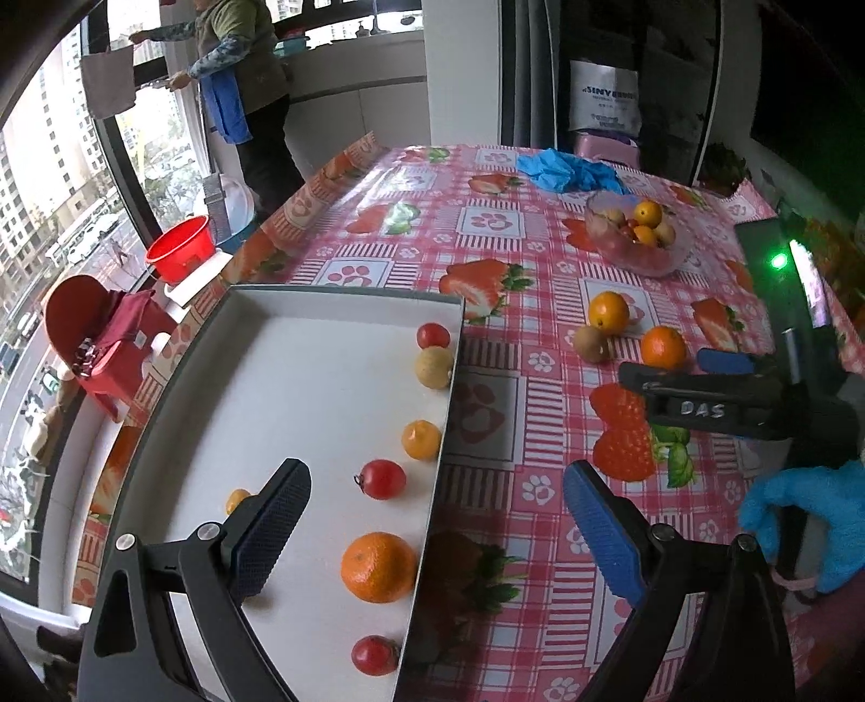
If the camera focused exactly on the tan fruit at (433, 364), would the orange at (379, 566) be blurred because it lies in front of the focus or behind the focus?
1. behind the focus
2. in front of the focus
2
After a quarter turn clockwise of the image, which of the red tomato at (383, 478) or the tan fruit at (433, 364) lies closer to the left edge?
1. the red tomato
2. the tan fruit
1
Would a line sliding down from the top of the photo reach the red tomato at (383, 478) before the tan fruit at (433, 364)?
1. no
2. yes
1
